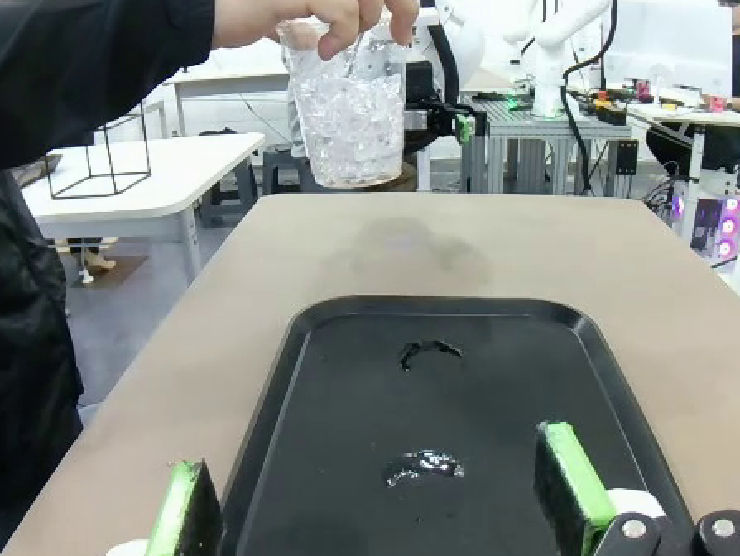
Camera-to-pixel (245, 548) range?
30.7 centimeters.
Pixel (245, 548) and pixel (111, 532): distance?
8.5 centimeters.
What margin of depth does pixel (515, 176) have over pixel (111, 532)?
240.2 centimeters.
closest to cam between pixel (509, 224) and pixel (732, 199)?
Pixel (509, 224).
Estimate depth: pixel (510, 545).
30.3 centimeters.
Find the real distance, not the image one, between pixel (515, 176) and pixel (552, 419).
244.3 centimeters.
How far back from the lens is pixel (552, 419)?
40.4 centimeters.
